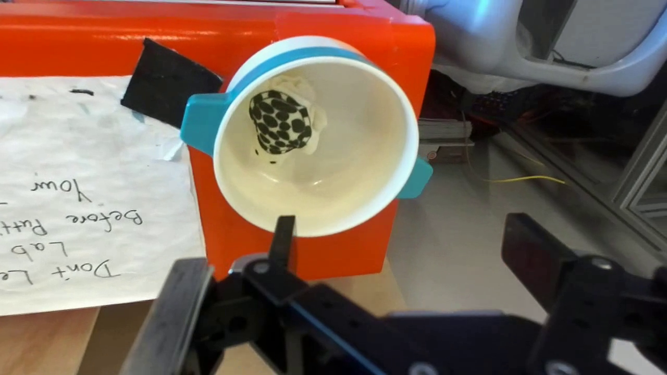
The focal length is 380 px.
Moving the black square away from the photo's centre by pulling: which side is the puller on, left or right?
Answer: left
Which thirds line could the black square reach without crossing the centre of the frame: right or left?
Answer: left
Dragging the angular teal handle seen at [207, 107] to the right in the image: toward the centre or away from the centre?
Answer: toward the centre
